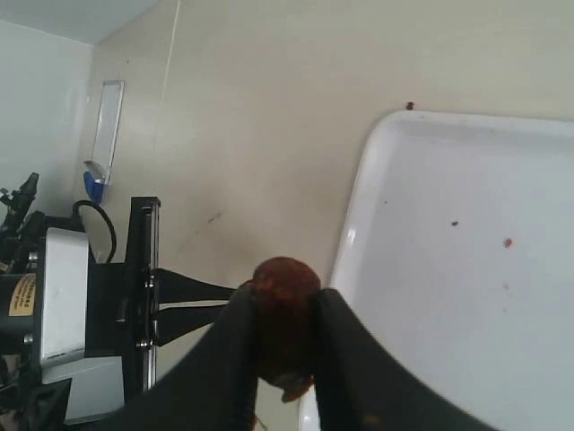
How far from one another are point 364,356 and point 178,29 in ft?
2.76

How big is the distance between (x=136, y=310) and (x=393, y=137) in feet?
0.68

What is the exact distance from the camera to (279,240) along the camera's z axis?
42.3 cm

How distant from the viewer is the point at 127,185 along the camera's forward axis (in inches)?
40.31

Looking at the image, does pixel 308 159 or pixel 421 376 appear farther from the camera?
pixel 308 159

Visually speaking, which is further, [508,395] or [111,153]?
[111,153]

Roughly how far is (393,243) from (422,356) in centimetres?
7.1

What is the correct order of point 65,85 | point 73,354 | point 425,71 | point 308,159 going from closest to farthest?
point 73,354 < point 425,71 < point 308,159 < point 65,85

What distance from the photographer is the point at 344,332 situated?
9.2 cm

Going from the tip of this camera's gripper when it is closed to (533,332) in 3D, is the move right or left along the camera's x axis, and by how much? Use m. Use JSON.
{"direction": "right", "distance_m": 0.118}

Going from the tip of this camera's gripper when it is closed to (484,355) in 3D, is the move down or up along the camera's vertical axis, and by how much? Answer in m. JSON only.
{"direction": "down", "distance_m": 0.049}

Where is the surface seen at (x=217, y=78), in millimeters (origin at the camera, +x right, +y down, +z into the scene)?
(-95, -167, 619)

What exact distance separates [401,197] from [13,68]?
73.95 inches

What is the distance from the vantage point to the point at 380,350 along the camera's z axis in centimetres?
8.6

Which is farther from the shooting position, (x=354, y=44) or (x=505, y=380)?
(x=354, y=44)

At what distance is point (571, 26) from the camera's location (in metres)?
0.22

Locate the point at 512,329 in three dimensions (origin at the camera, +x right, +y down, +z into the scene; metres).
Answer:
(0.112, 0.065, 0.220)

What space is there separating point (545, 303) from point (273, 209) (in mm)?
269

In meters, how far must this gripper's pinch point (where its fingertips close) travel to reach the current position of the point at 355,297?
0.21

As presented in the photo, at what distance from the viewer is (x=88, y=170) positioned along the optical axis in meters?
1.47

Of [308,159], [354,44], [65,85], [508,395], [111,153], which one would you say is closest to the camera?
[508,395]

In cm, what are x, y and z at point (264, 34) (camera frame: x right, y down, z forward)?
(-2.5, -18.8, 51.2)

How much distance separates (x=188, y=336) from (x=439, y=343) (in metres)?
0.40

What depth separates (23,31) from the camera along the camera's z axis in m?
1.68

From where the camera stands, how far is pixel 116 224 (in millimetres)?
1078

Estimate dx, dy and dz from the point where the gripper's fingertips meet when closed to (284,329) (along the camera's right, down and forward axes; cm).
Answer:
(0.0, 0.1, -1.1)

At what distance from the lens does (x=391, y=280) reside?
0.955ft
